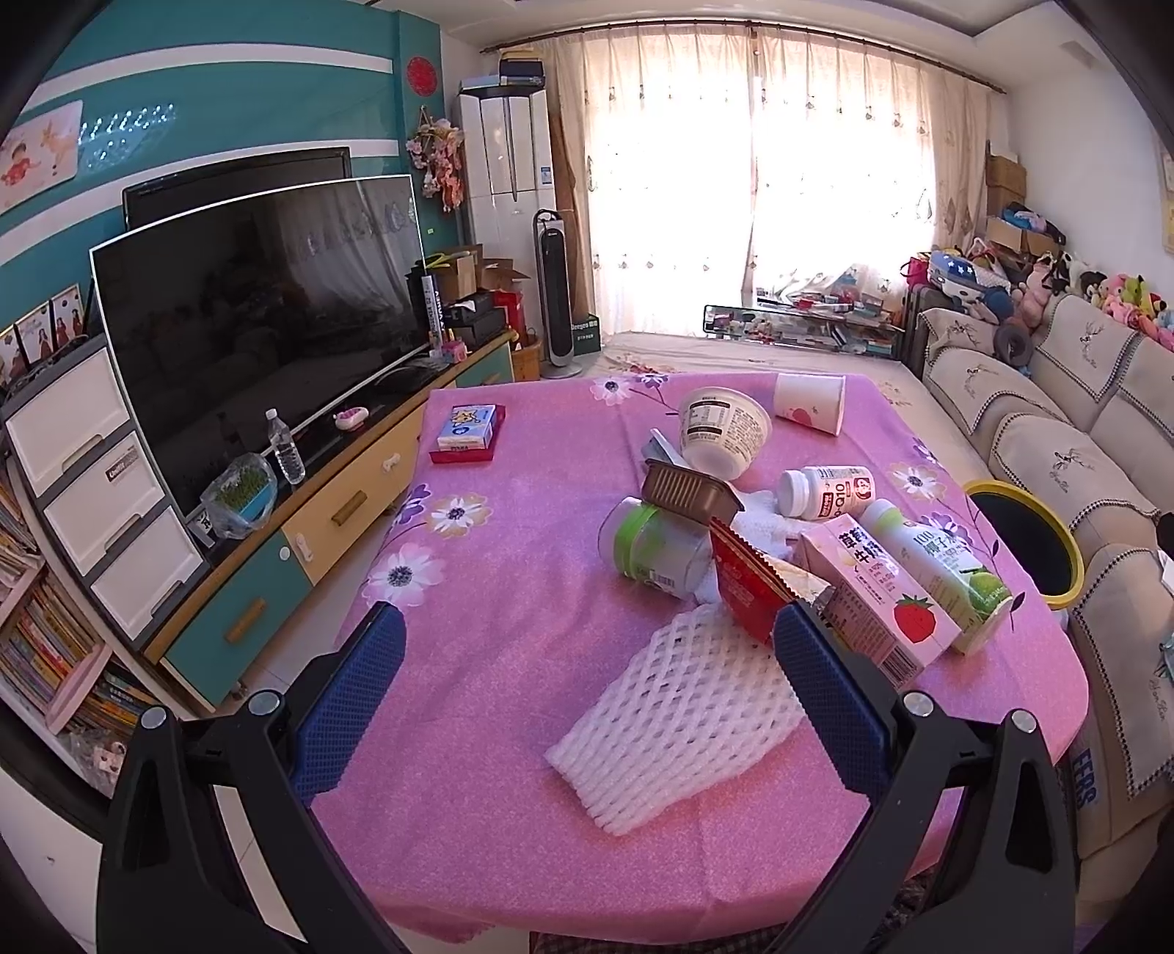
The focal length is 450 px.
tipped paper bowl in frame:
YES
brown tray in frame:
YES
